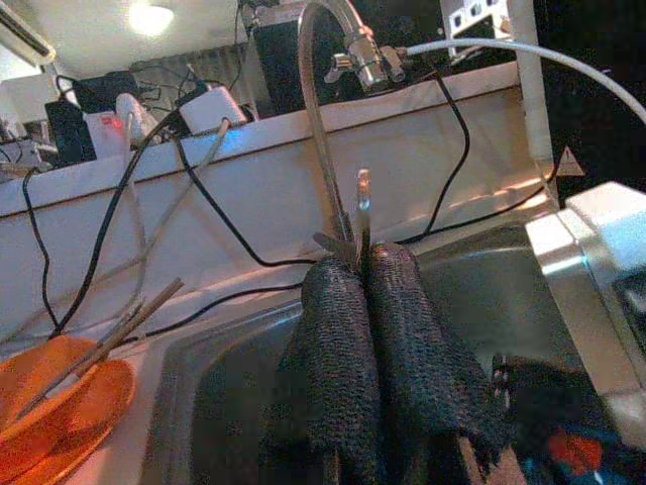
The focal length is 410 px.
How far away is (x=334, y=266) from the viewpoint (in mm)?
86

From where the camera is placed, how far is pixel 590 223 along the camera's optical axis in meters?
0.103

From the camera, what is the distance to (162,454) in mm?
295

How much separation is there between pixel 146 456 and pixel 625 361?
313 millimetres

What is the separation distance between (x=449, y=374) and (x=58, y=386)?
366mm

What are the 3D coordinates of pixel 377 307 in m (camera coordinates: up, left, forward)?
(-0.012, -0.009, 0.078)

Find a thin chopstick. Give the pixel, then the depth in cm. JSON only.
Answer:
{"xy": [364, 189], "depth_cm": 10.8}

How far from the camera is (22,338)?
0.461m

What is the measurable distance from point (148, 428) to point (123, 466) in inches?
1.55

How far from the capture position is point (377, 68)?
0.342 meters

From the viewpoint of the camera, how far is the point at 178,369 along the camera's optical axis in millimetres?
420

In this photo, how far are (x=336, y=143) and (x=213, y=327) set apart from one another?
29.5 cm

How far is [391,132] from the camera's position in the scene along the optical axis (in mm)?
588

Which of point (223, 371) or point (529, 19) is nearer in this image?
point (223, 371)

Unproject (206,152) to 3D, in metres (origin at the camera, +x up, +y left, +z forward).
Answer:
(0.115, 0.152, 0.501)

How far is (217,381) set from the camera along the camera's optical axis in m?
0.411

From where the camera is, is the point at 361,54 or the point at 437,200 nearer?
the point at 361,54

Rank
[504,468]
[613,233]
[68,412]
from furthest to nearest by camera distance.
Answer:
[68,412]
[613,233]
[504,468]
